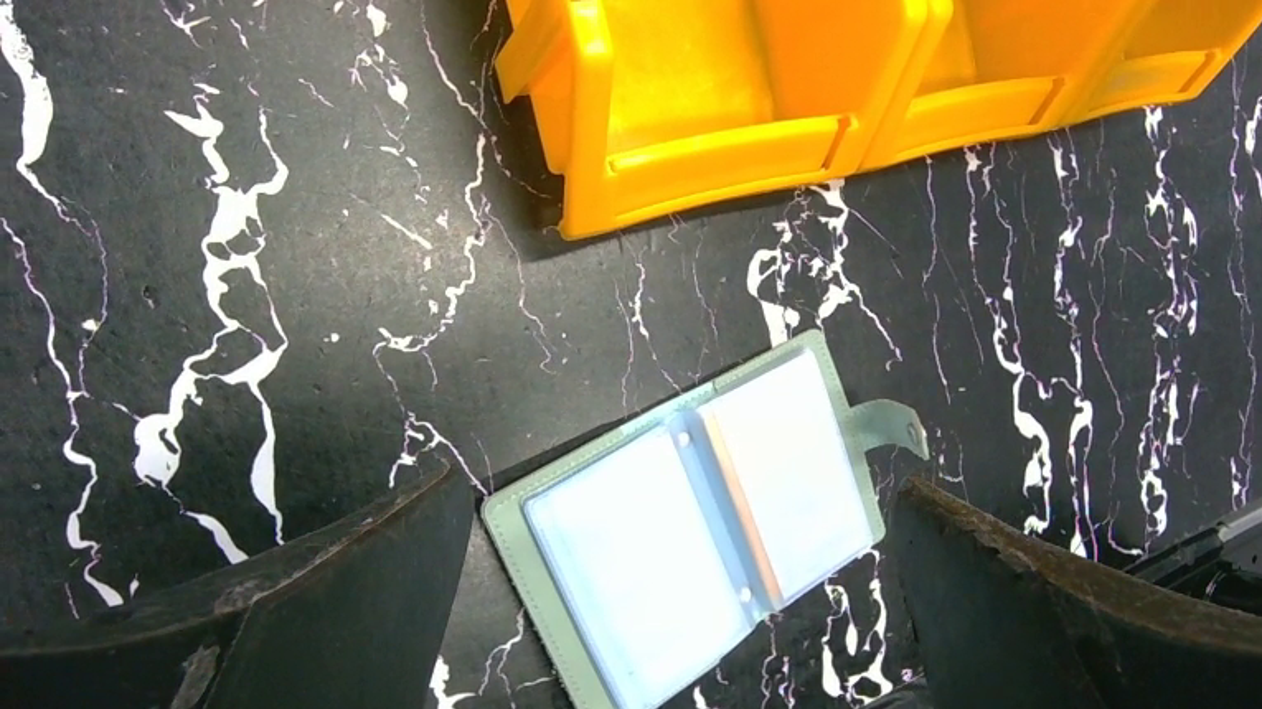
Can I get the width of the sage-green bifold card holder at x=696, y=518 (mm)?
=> Just about 98 mm.
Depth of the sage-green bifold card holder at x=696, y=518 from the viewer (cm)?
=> Somewhere near 27.4 cm.
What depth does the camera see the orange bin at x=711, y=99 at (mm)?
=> I'd estimate 273 mm.
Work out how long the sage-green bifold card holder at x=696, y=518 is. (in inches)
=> Somewhere around 6.5 in.
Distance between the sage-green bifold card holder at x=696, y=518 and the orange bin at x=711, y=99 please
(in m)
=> Best guess: 0.161 m.
